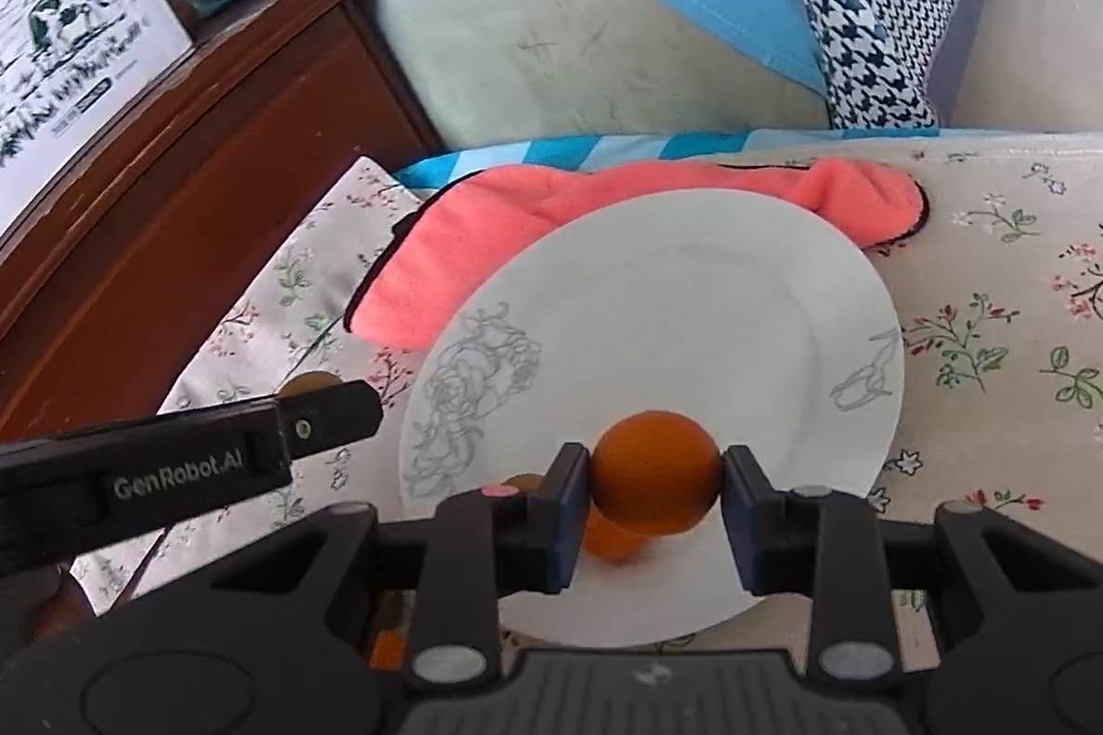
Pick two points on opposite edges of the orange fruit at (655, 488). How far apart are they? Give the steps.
Actual span ~ 2.6 cm
Edge pixels: (655, 410), (655, 535)
Apparent span = 535 - 410 = 125 px
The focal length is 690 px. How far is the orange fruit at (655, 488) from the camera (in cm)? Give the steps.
Depth = focal length * actual span / apparent span = 690 * 2.6 / 125 = 14.4 cm
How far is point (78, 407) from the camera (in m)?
0.31
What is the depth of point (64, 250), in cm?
28.8
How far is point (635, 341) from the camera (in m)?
0.29
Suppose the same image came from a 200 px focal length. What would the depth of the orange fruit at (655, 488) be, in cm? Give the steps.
Depth = focal length * actual span / apparent span = 200 * 2.6 / 125 = 4.2 cm
